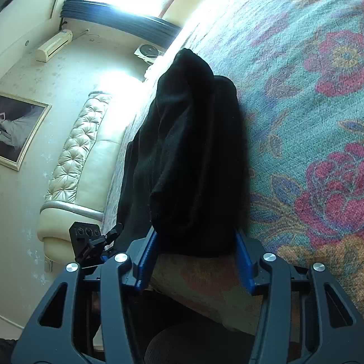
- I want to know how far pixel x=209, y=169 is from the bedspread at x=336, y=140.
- around 83 millimeters
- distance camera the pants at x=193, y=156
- around 111 millimeters
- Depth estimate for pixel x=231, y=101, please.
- around 128 millimeters
